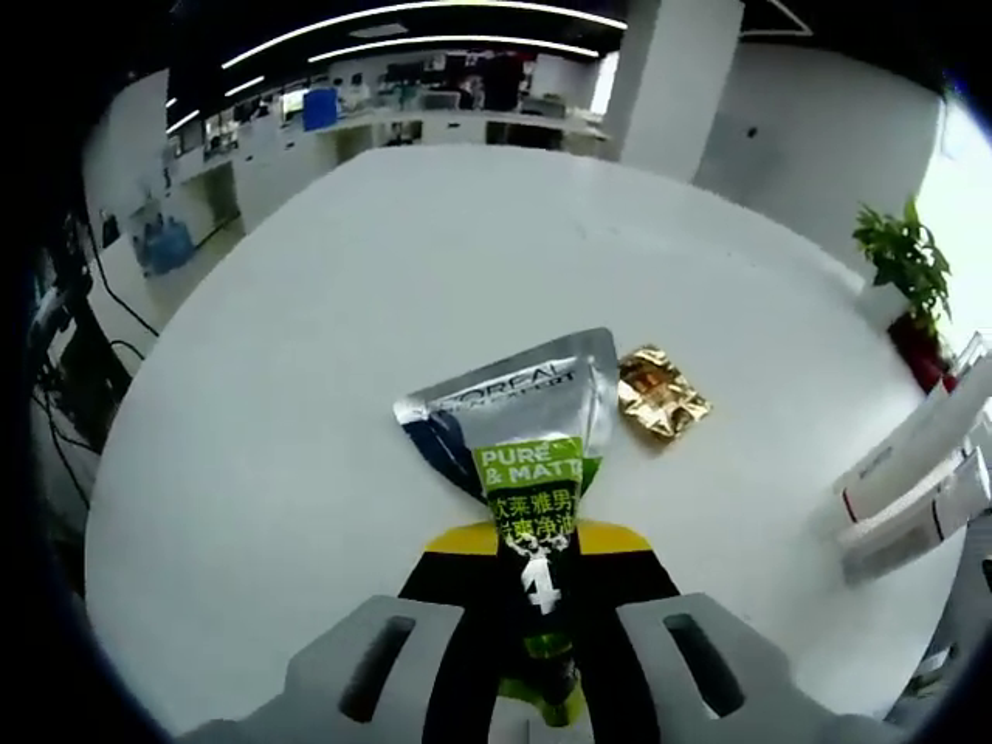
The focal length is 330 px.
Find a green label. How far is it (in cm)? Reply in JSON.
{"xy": [543, 461], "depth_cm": 10.6}
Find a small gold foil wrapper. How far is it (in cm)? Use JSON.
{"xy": [659, 399], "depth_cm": 18.3}
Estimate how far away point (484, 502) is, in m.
0.129
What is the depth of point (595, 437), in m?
0.125
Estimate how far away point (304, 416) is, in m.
0.143
